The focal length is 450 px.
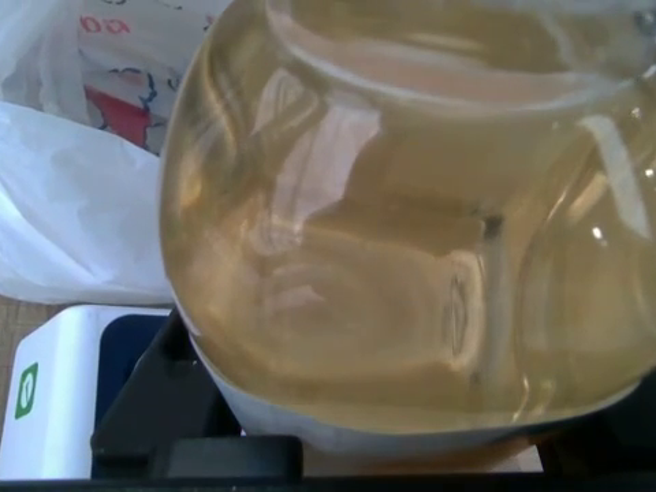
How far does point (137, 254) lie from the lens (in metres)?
0.159

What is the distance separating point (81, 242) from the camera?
0.486ft

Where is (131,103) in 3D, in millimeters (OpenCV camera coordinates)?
(-125, -92, 283)

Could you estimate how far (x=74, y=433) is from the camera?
0.453ft

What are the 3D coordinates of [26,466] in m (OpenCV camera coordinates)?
(-0.097, 0.071, 0.143)

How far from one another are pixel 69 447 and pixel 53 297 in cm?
6.1

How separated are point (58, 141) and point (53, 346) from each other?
0.234ft

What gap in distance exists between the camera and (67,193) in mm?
146

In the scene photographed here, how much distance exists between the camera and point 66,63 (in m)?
0.264

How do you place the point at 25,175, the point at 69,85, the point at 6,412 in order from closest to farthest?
the point at 25,175 → the point at 6,412 → the point at 69,85

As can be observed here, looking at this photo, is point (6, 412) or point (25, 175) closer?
point (25, 175)

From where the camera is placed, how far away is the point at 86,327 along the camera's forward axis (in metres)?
0.153

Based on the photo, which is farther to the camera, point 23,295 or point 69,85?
point 69,85

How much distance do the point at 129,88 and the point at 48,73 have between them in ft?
0.153

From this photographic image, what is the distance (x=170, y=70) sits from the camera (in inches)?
12.59

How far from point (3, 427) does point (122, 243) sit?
3.35 inches

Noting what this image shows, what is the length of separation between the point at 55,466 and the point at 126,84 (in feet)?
0.773

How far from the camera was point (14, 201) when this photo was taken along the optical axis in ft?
0.463

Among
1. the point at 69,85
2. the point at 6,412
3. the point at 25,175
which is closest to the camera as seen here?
the point at 25,175

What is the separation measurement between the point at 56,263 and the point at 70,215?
0.019 metres

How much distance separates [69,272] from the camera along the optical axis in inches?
6.09

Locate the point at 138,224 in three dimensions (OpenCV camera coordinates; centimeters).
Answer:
(-6.9, -0.8, 16.2)

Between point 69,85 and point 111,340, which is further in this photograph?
point 69,85
